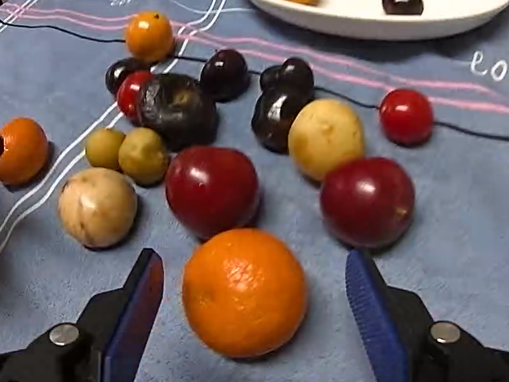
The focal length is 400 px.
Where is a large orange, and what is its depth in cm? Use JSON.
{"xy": [149, 31], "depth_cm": 27.7}
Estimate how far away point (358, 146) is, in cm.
17.4
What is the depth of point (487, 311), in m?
0.131
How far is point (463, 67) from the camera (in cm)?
23.4
